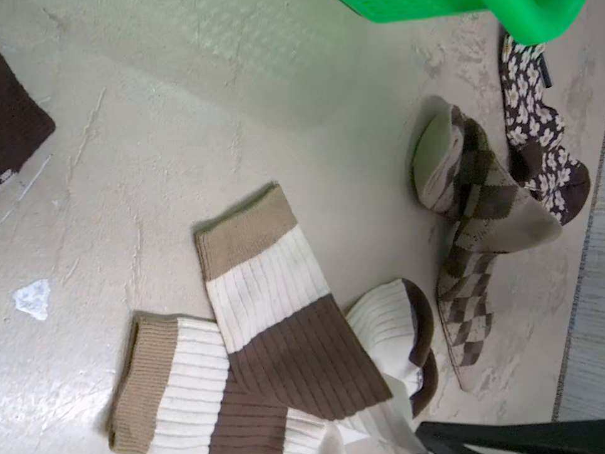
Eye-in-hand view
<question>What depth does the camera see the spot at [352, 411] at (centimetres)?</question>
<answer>25.3</answer>
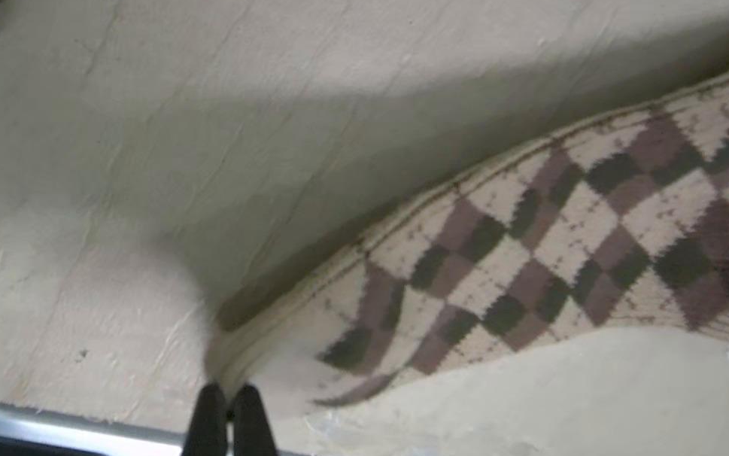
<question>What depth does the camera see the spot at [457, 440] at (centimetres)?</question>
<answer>18.9</answer>
